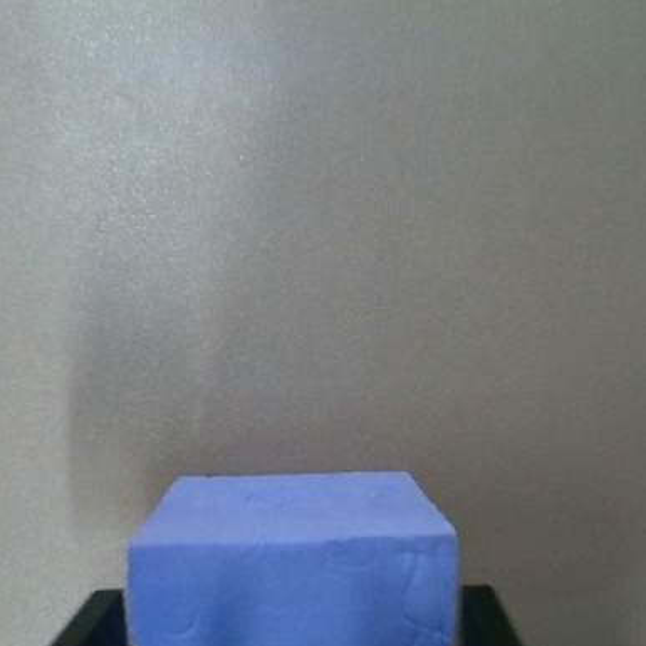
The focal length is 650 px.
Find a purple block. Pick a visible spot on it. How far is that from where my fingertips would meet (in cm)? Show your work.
Where the fingertips would meet: pixel (294, 601), depth ≈ 16.4 cm
Purple block: pixel (294, 596), depth ≈ 12.0 cm
Ahead = object depth - fingertip depth = 12.0 - 16.4 = -4.4 cm
Right of the fingertips ≈ 0.3 cm
Down from the fingertips ≈ -1.7 cm
Total distance = √(ahead² + right² + down²) = √((-4.4)² + 0.3² + (-1.7)²) = 4.7 cm
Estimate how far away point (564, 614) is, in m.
0.184
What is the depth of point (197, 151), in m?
0.170
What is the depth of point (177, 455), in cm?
17.3
